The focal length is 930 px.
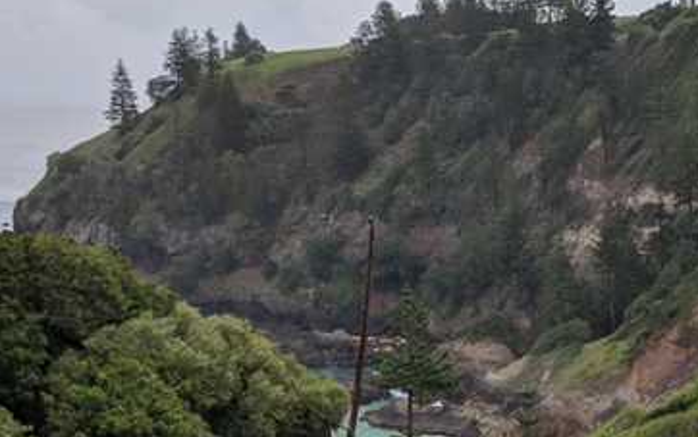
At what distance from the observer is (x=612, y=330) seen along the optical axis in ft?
174

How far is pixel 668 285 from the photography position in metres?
49.1

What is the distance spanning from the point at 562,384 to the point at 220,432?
109 feet

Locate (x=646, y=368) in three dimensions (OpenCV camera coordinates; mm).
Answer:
(14034, 7057, 42204)

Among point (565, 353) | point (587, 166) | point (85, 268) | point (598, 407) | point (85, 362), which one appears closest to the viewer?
point (85, 362)

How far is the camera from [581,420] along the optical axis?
42.7 metres

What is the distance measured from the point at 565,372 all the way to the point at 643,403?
29.9ft

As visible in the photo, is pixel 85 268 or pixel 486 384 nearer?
pixel 85 268

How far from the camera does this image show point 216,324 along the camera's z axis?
19209 millimetres

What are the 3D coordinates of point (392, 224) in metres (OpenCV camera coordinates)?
(3.71, 0.58, 77.17)

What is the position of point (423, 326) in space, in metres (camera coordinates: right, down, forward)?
(2.21, 3.19, 27.15)

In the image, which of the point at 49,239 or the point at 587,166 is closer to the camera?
the point at 49,239

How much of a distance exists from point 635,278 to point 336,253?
99.1ft

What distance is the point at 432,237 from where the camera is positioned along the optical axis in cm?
7621

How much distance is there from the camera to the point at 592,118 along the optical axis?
70.8 meters

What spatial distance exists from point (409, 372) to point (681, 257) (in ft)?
96.7

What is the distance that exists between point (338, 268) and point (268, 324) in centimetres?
732

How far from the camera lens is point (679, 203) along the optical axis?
5714cm

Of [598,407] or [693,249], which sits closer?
[598,407]

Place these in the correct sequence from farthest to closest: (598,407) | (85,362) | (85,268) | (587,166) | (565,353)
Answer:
(587,166), (565,353), (598,407), (85,268), (85,362)

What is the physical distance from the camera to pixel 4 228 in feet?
65.1

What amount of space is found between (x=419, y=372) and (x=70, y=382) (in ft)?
45.6

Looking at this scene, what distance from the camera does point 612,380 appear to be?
43575 mm
